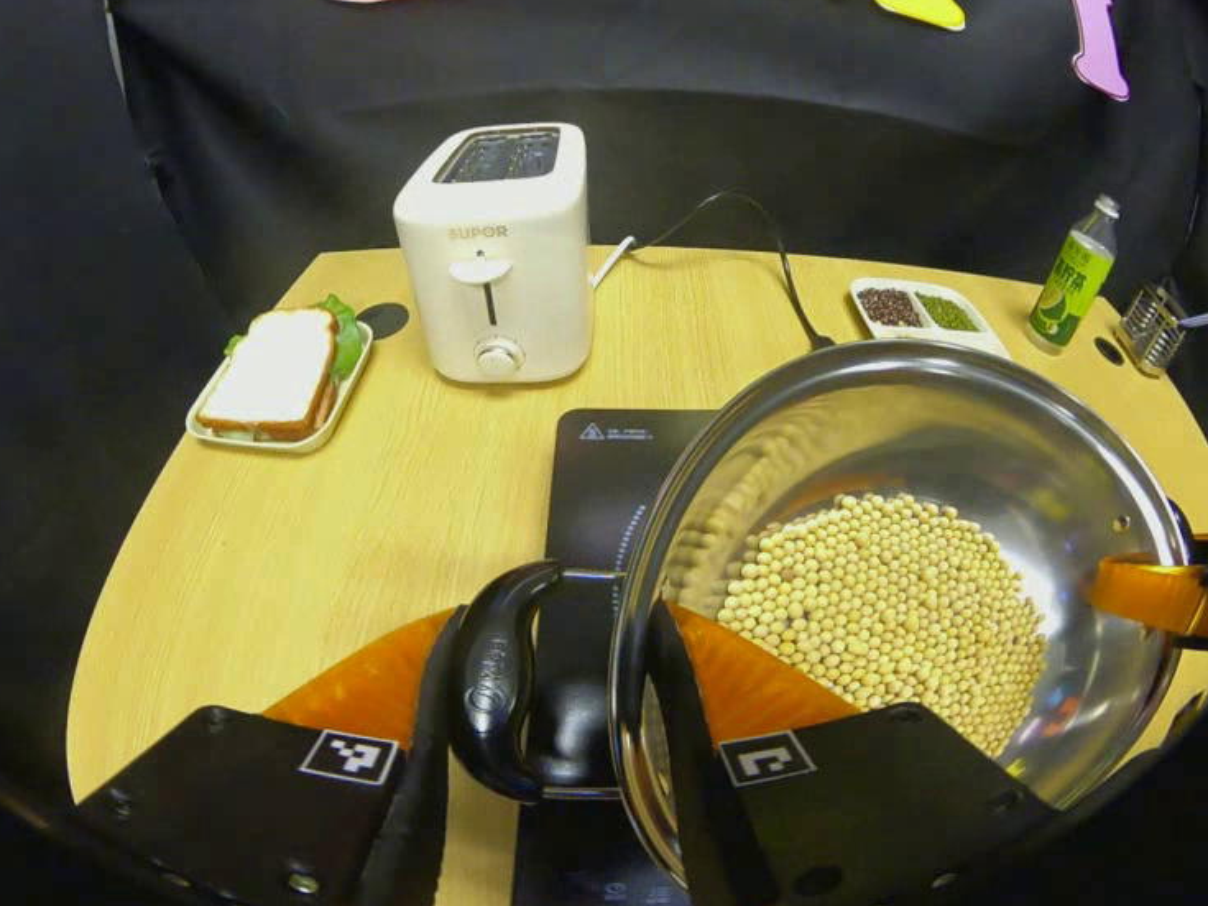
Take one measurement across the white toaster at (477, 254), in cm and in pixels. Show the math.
Physical size ≈ 11.2 cm
Endpoints: (405, 258), (586, 250)
Size in pixels = √((586 - 405)² + (258 - 250)²) = 181 px
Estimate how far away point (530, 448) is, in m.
0.34
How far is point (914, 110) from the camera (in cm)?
43.6
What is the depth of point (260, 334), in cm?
36.6
